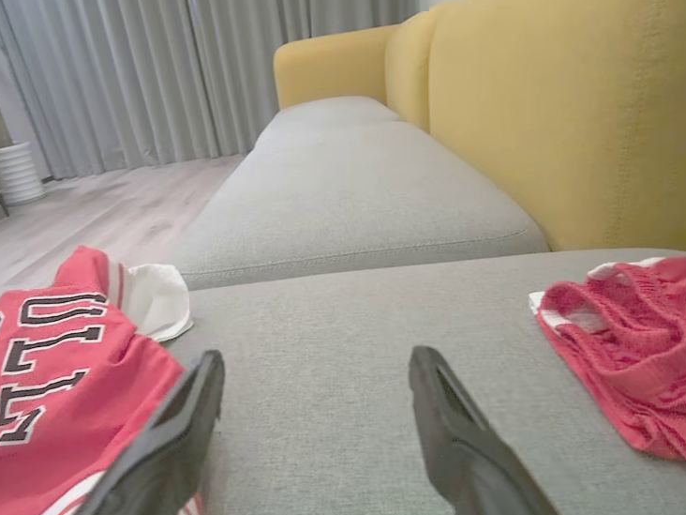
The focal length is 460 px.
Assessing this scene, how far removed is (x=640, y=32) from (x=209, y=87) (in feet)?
11.439

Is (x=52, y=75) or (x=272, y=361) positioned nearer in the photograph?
(x=272, y=361)

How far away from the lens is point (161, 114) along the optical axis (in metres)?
3.630

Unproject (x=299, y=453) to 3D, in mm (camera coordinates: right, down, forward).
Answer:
(-22, 101, 226)

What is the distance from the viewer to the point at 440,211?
26.29 inches

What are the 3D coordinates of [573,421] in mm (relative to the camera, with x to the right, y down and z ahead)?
(119, 85, 235)

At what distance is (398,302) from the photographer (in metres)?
0.373

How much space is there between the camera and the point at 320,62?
2.716 m

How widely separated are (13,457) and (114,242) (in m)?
1.919

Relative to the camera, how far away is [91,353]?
0.245 metres

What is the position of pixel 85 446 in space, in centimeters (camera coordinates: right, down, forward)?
(-12.7, 9.2, 20.7)

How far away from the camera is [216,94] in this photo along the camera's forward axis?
11.799 ft

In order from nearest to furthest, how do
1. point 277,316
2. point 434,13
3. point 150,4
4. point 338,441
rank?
point 338,441
point 277,316
point 434,13
point 150,4

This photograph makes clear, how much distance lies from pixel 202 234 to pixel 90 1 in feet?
11.585

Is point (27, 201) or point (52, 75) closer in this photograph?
point (27, 201)

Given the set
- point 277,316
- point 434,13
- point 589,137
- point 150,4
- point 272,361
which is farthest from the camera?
point 150,4

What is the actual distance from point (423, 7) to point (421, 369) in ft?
11.319

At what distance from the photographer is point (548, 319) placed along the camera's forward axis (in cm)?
30.1

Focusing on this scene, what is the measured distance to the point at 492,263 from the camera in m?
0.456

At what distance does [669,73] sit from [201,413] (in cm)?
58.1

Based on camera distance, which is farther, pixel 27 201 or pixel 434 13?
pixel 27 201

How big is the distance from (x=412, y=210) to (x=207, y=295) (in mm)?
344

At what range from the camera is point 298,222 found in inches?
26.64
